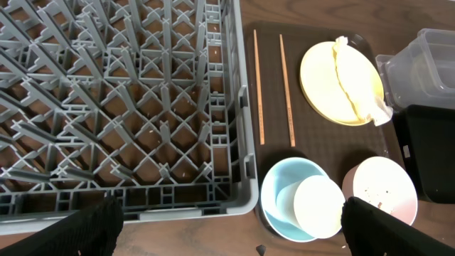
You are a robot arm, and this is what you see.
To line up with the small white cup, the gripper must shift right.
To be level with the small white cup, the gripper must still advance 15 cm.
